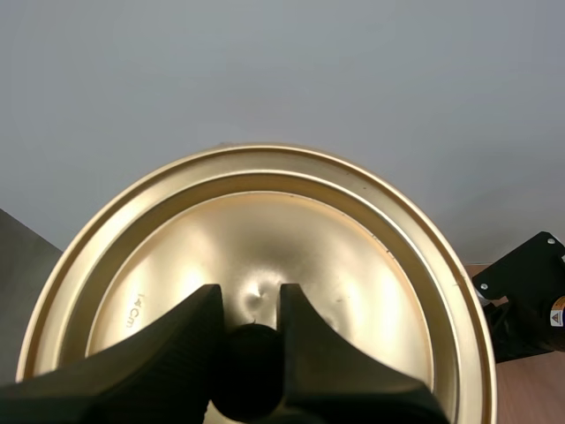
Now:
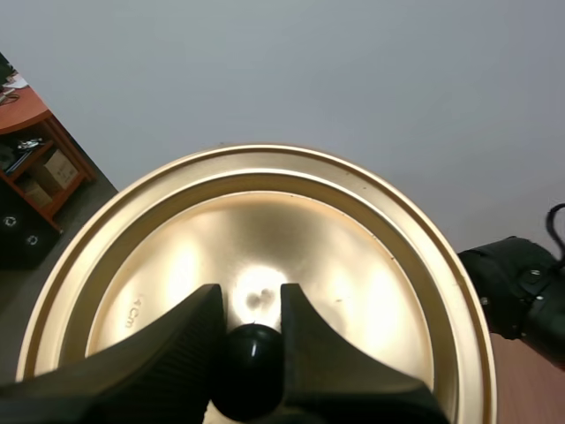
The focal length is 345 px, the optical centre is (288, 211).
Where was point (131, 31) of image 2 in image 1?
out of view
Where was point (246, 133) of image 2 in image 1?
[164, 140]
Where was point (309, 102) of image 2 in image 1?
[241, 101]
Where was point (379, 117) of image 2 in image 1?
[329, 119]
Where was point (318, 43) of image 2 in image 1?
[247, 27]
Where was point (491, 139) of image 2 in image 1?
[456, 141]
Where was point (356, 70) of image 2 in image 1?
[299, 62]
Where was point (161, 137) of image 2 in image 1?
[48, 146]
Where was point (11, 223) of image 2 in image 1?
out of view
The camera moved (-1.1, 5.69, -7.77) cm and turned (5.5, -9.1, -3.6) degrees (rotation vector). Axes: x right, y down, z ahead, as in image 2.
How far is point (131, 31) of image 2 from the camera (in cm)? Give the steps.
Match in image 1: out of view, so can't triangulate
Estimated depth ≈ 36.5 cm
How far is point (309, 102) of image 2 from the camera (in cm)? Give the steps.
Match in image 1: (241, 101)
Lens distortion: small
Corrected for the turn = (241, 101) rotated by (-5.5, 9.1, 3.6) degrees = (302, 136)
Parallax in y = 136 − 102 = 34 px
Pixels from centre = 136 − 211 = -75 px
Depth = (focal length × move down − pixels from centre × move ahead) ÷ parallax = (345 × 5.69 − (-75) × (-7.77)) ÷ 34 = (1963.05 − 582.75) ÷ 34 = 1380.3 ÷ 34 = 40.6 cm
